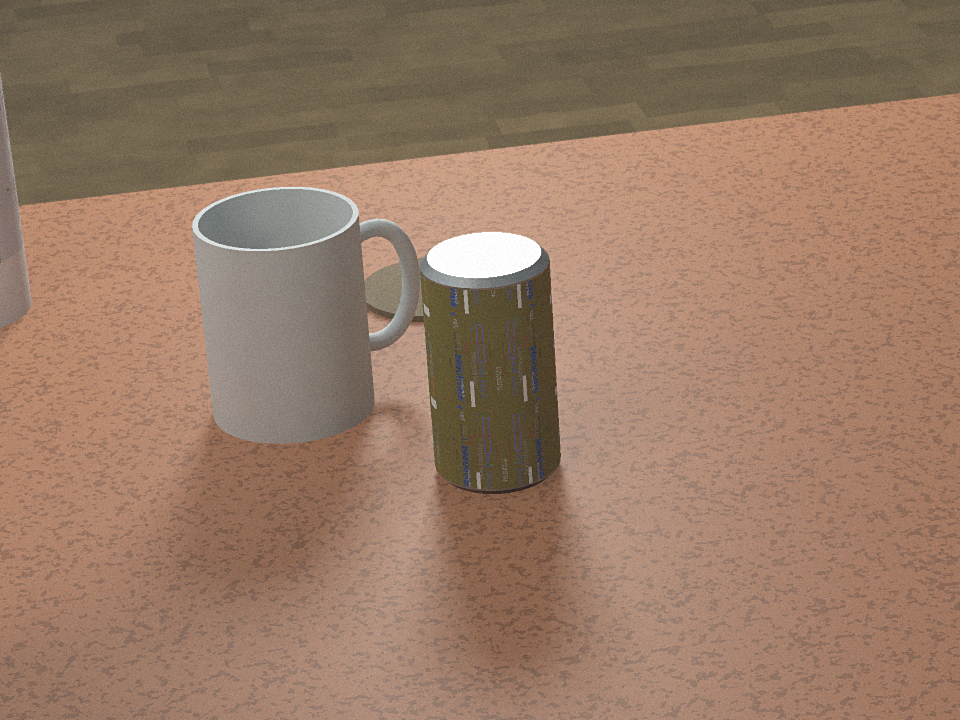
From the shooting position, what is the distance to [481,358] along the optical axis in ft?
4.933

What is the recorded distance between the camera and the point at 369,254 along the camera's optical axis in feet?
6.028

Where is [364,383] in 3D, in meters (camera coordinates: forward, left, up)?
(1.624, 0.063, -0.013)

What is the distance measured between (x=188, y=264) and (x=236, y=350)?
259 millimetres

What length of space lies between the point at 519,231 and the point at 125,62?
2388mm

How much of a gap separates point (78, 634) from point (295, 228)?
1.010 feet

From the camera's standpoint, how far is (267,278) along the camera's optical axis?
156.7 cm

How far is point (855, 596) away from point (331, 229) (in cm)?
38.5

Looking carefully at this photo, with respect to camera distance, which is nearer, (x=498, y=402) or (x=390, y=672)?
(x=390, y=672)

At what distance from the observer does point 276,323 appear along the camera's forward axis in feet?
5.179

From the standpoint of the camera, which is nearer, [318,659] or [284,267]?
[318,659]

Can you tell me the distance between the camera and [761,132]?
1983mm

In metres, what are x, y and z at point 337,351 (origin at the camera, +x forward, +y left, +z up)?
(1.598, 0.076, 0.005)

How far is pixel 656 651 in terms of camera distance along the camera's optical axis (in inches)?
54.68

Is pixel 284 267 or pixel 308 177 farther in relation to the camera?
pixel 308 177

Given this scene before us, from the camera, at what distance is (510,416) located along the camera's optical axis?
4.982 feet

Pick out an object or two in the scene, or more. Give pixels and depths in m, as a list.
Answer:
- can [491,362]: 1.504 m

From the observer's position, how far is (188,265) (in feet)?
6.035
